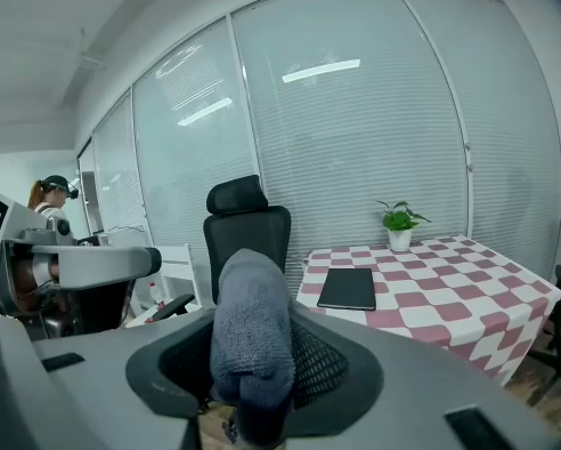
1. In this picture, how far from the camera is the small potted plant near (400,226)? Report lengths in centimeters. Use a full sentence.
The small potted plant near (400,226) sits 64.8 cm from the camera.
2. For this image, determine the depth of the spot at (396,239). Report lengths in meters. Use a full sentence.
The distance between the lens and the spot at (396,239) is 0.671 m.
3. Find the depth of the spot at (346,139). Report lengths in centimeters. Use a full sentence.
In this image, the depth of the spot at (346,139) is roughly 77.4 cm.
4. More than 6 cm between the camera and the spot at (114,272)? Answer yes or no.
Yes.
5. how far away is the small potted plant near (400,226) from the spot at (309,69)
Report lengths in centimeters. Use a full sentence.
The 3D distance between the spot at (309,69) and the small potted plant near (400,226) comes to 87.6 cm.
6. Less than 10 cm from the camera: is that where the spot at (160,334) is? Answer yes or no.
Yes.
